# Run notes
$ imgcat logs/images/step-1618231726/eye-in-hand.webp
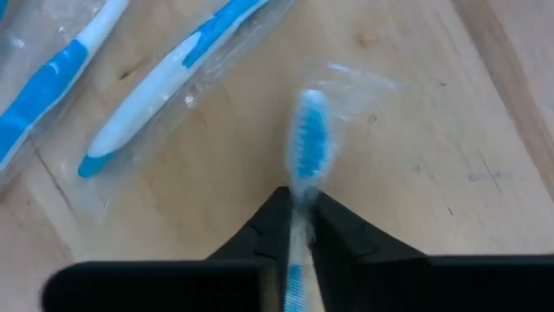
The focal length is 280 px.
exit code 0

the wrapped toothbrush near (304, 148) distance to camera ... 98 mm
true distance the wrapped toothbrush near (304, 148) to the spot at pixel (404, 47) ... 50 mm
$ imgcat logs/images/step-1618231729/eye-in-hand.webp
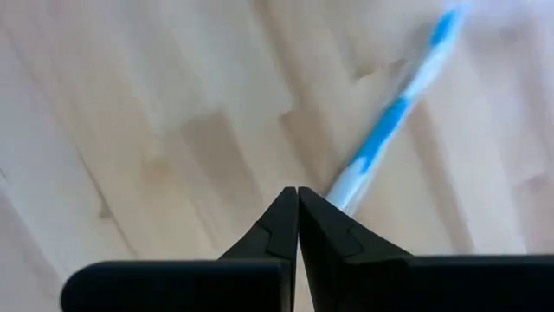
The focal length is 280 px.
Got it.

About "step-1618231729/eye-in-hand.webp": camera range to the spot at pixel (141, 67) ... 166 mm
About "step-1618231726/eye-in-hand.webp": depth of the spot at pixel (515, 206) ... 105 mm
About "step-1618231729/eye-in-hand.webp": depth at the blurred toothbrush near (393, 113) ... 197 mm
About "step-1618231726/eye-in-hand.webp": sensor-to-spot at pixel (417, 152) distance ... 103 mm
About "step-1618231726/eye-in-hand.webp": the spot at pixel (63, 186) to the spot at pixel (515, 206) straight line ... 172 mm
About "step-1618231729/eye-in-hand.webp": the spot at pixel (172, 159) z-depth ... 176 mm
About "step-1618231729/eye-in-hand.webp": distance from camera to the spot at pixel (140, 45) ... 164 mm
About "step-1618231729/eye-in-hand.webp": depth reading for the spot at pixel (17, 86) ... 156 mm
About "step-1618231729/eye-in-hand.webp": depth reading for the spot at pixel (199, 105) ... 174 mm
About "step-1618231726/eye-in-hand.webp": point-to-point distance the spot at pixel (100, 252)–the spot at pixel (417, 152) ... 128 mm
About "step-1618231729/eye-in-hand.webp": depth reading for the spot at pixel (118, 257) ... 178 mm
